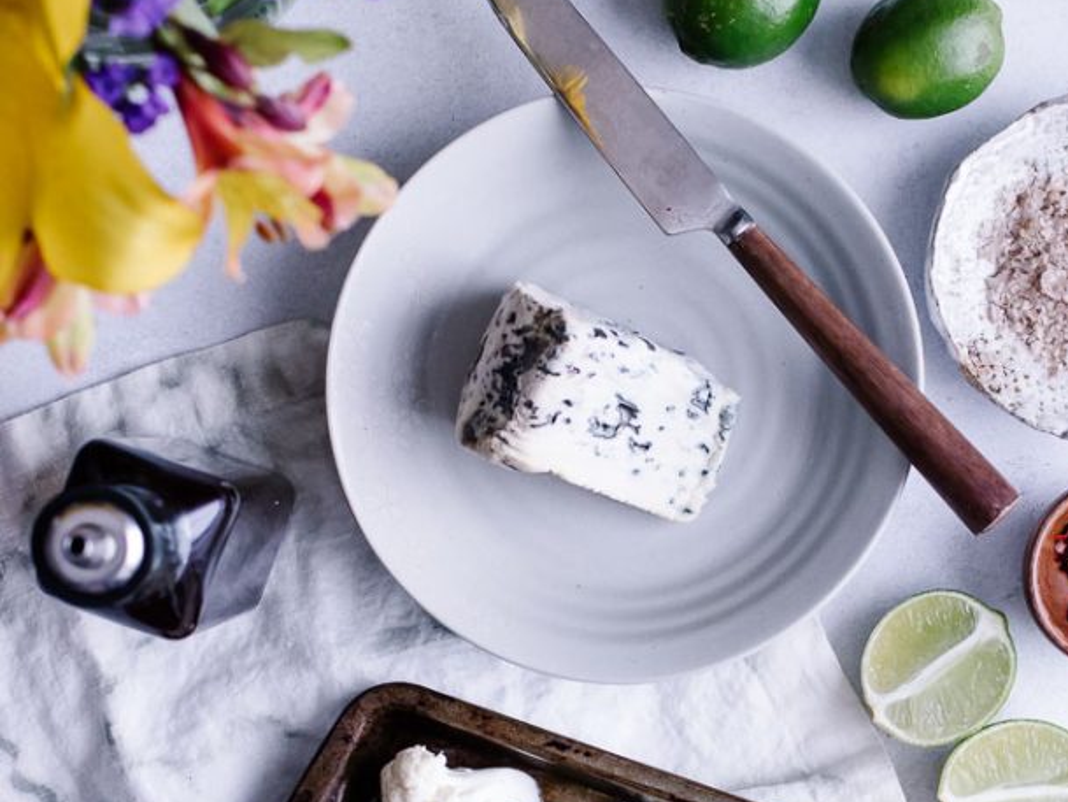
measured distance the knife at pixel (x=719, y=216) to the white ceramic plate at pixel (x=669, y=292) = 36 millimetres.
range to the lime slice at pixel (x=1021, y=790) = 855 millimetres.
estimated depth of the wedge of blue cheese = 798 millimetres.
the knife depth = 811 millimetres.
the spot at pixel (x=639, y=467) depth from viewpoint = 809 millimetres.
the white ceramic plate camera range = 836 millimetres.
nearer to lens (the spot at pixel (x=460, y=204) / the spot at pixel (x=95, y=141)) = The spot at pixel (x=95, y=141).
